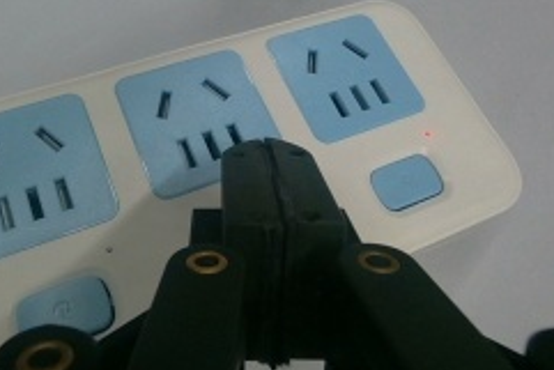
1. What's the z-distance of the blue switch button located at (408, 182) from the camera?
A. 9.6 inches
B. 4.8 inches
B
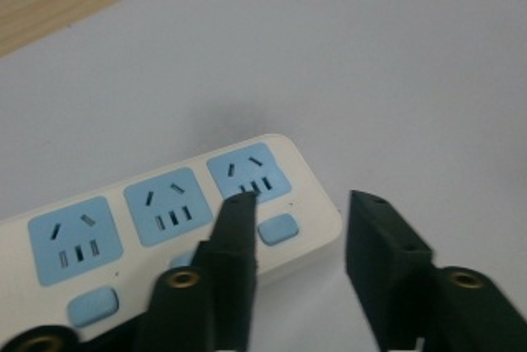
2. What's the z-distance of the blue switch button located at (91, 306) from the camera?
A. 5.6 inches
B. 2.5 inches
C. 3.7 inches
D. 8.5 inches
A
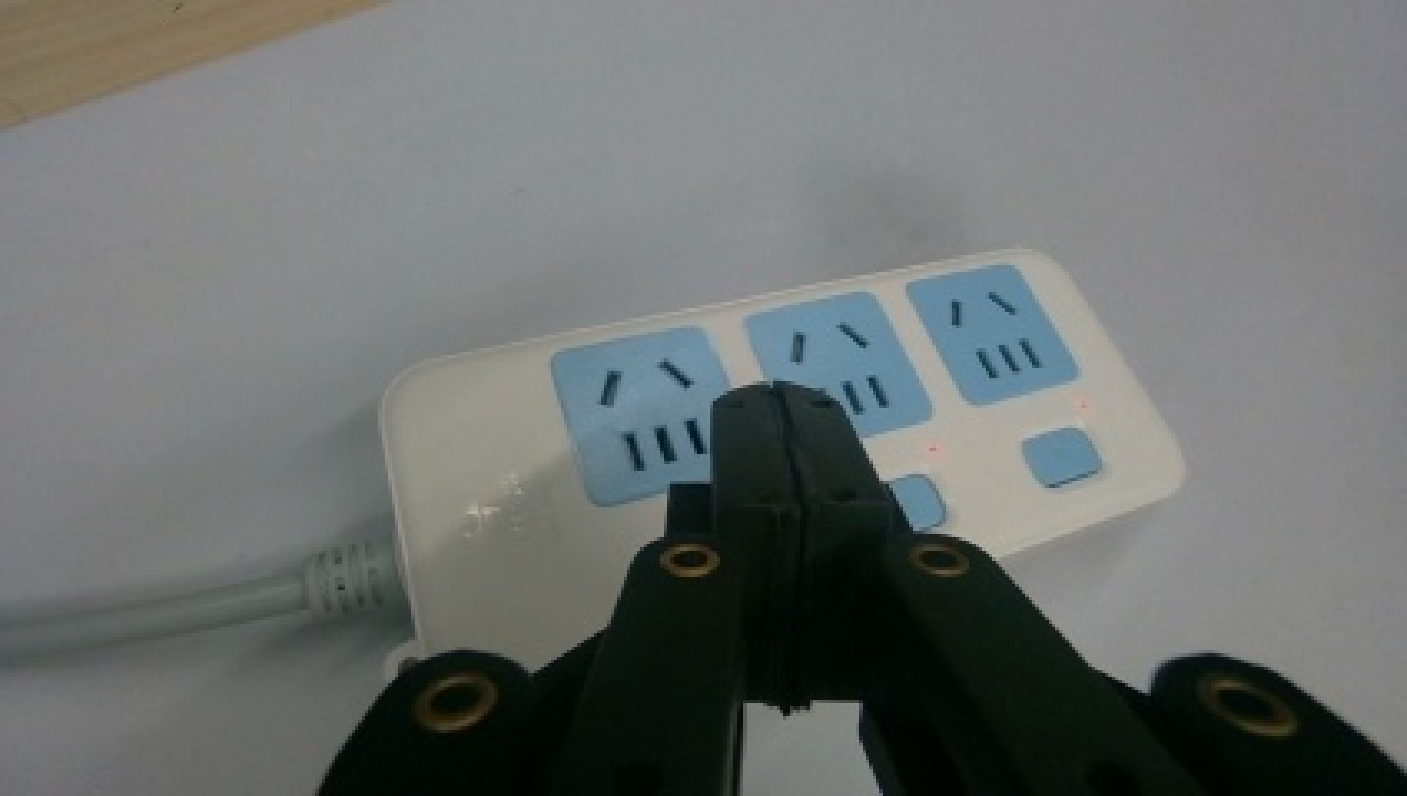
3. What's the z-distance of the blue switch button located at (1063, 459) from the camera?
A. 3.5 inches
B. 6.2 inches
B
